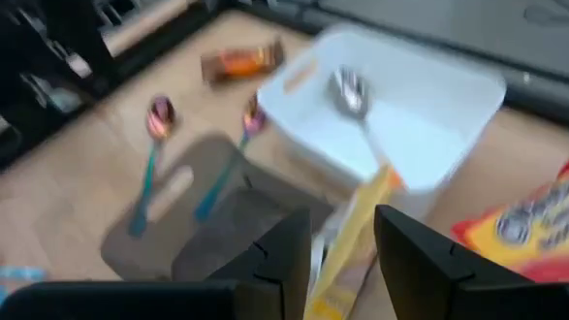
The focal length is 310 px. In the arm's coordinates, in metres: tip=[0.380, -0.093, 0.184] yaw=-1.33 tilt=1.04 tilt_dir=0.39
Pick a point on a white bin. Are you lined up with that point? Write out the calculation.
White bin: at (436, 92)
Going straight down, the gripper lands at: (362, 272)
Gap right in the image ≈ 0.086 m
Gap up in the image ≈ 0.200 m
Image right, in the arm's axes = (cos(yaw), sin(yaw)) = (cos(-1.33), sin(-1.33)) = (0.238, -0.971)
Image up, in the arm's axes = (-sin(yaw), cos(yaw)) = (0.971, 0.238)
Move = gap right · image right + gap up · image up = 0.086 · (0.238, -0.971) + 0.200 · (0.971, 0.238) = (0.215, -0.036) m
Target = tip + move = (0.380, -0.093) + (0.215, -0.036) = (0.595, -0.129) m
Length of the move = √(0.215² + (-0.036)²) = 0.218 m
Lined up (within 0.02 m)? 0.218 ≥ 0.02, so no
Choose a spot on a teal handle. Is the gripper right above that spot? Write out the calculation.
Teal handle: at (207, 204)
Going straight down, the gripper lands at: (362, 272)
Gap right in the image ≈ -0.169 m
Gap up in the image ≈ 0.122 m
Image right, in the arm's axes = (cos(yaw), sin(yaw)) = (cos(-1.33), sin(-1.33)) = (0.238, -0.971)
Image up, in the arm's axes = (-sin(yaw), cos(yaw)) = (0.971, 0.238)
Move = gap right · image right + gap up · image up = -0.169 · (0.238, -0.971) + 0.122 · (0.971, 0.238) = (0.078, 0.193) m
Target = tip + move = (0.380, -0.093) + (0.078, 0.193) = (0.458, 0.100) m
Length of the move = √(0.078² + 0.193²) = 0.208 m
Lined up (within 0.02 m)? 0.208 ≥ 0.02, so no
